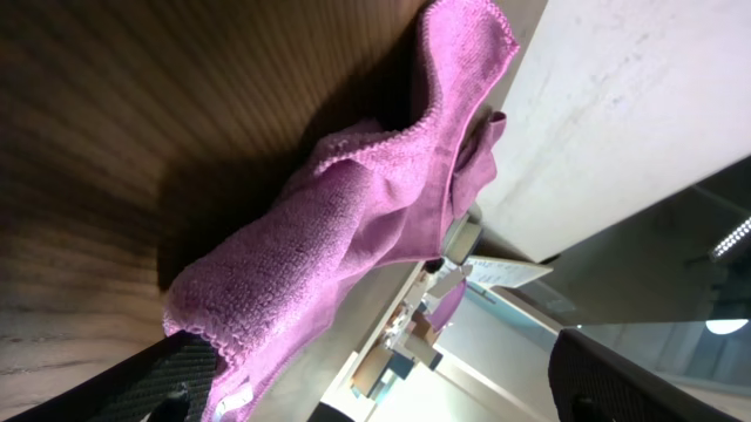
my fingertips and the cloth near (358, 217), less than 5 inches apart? yep
